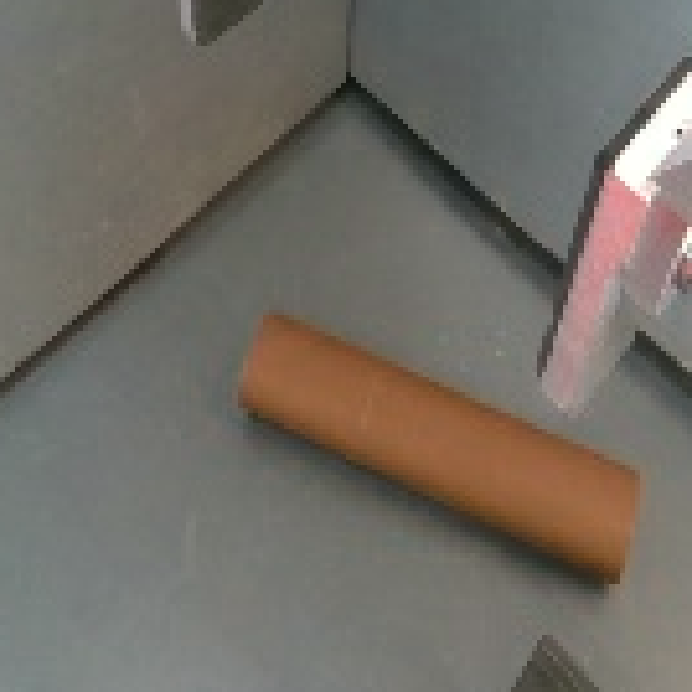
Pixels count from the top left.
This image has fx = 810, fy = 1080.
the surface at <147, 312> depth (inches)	13.9
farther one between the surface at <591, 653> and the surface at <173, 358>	surface at <173, 358>
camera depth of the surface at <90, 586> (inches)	11.7
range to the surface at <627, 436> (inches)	12.9
